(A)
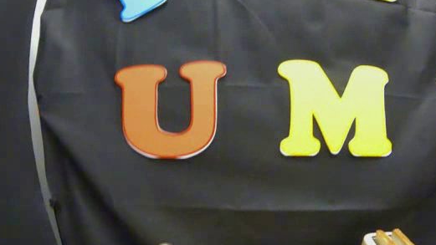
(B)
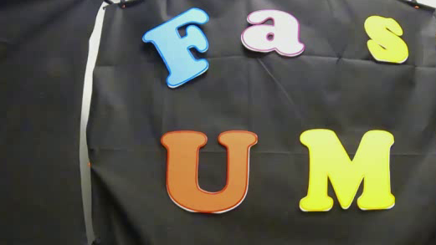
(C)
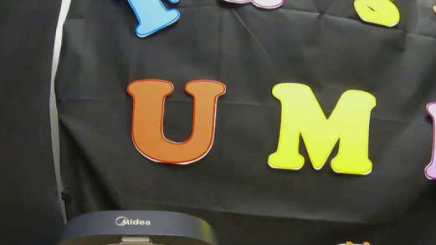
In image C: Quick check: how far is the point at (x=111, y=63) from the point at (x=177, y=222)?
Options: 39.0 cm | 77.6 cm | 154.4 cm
77.6 cm
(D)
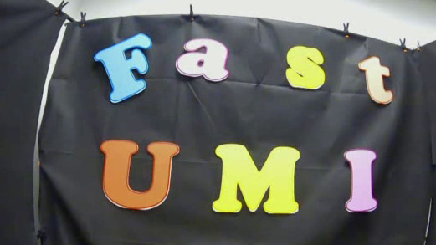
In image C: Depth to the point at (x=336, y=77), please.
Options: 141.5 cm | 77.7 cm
77.7 cm
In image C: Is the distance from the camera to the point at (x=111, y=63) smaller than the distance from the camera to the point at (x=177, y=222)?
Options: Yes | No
No
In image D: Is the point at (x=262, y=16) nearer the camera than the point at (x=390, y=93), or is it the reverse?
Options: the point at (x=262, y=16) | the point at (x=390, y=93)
the point at (x=390, y=93)
